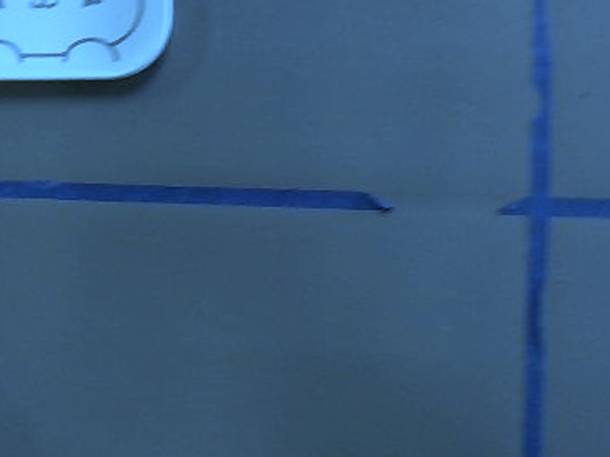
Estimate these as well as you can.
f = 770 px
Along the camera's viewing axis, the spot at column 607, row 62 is 15.6 inches out.
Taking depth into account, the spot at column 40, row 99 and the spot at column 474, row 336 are 10.5 inches apart.
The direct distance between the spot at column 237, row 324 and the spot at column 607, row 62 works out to 9.2 inches.
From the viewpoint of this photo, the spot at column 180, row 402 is 16.3 inches away.
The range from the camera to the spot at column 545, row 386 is 15.7 inches.
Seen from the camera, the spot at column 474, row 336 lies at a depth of 15.8 inches.
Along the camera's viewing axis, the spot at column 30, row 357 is 16.7 inches out.
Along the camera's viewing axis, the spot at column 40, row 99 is 16.7 inches out.
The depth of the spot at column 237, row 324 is 16.3 inches.
